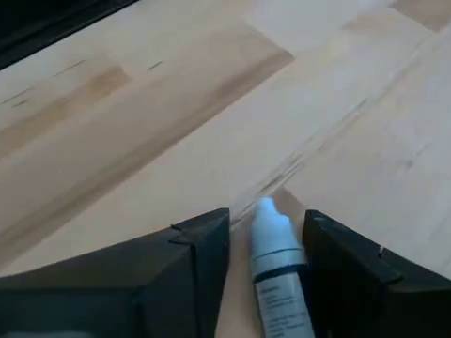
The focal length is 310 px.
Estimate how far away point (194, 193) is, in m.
0.101
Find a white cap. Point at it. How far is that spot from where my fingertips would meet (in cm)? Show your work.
Where the fingertips would meet: pixel (271, 221), depth ≈ 10.9 cm
White cap: pixel (275, 244), depth ≈ 8.5 cm
Ahead = object depth − fingertip depth = 8.5 − 10.9 = -2.4 cm
Right of the fingertips ≈ -0.1 cm
Down from the fingertips ≈ 0.2 cm
Distance = √(ahead² + right² + down²) = √((-2.4)² + (-0.1)² + 0.2²) = 2.4 cm
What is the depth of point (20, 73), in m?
0.121
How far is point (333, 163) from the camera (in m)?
0.105
